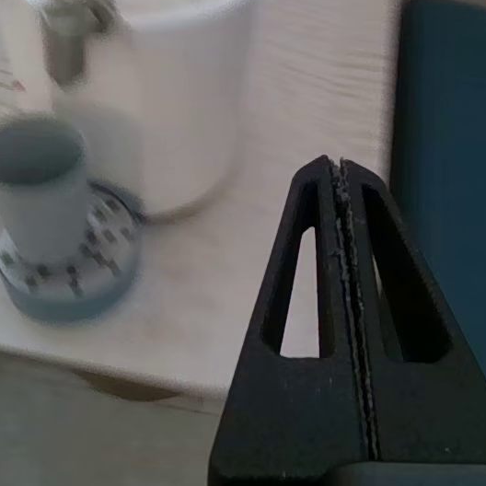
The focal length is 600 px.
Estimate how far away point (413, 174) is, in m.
1.061
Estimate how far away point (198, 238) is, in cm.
56.2
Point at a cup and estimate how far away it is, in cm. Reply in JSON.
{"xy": [30, 151], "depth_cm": 43.5}
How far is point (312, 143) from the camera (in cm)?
65.1
